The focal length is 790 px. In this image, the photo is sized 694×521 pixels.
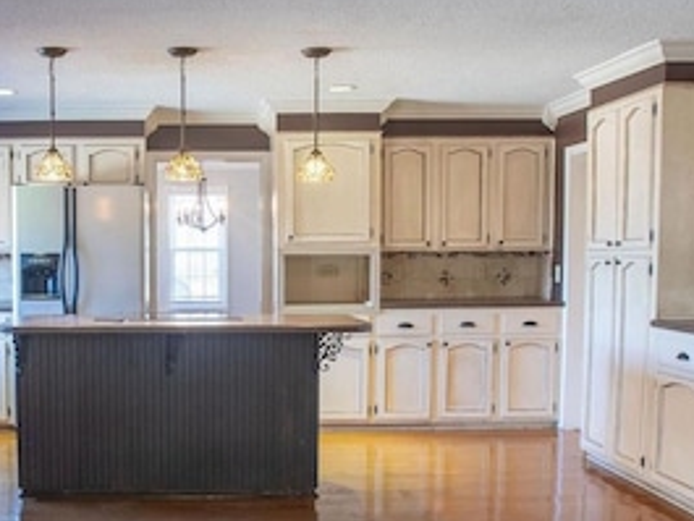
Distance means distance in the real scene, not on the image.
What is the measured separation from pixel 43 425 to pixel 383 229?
2990mm

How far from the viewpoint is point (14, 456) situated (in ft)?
15.7

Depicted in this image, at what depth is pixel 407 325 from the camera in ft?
18.9

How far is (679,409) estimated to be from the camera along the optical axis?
13.3ft

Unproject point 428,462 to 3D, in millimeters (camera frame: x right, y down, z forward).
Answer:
(486, 1255, 4834)

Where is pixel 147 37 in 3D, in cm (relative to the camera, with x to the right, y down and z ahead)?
(-101, -111, 397)

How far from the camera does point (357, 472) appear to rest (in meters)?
4.59

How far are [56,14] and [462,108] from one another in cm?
332

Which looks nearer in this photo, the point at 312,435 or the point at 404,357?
the point at 312,435

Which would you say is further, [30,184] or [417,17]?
[30,184]

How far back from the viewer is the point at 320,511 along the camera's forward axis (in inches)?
152

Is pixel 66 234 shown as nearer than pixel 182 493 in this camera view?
No

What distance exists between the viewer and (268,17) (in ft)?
12.1

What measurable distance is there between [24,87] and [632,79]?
3.68 metres

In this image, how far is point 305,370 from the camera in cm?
408

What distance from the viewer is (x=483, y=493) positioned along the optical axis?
420cm

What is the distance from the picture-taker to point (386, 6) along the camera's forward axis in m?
3.56

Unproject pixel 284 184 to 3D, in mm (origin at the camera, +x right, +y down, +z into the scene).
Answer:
(-480, -541, 5793)

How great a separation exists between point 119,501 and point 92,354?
0.78 meters

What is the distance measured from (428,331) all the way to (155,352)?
2.39 m

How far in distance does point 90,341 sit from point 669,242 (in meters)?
3.06
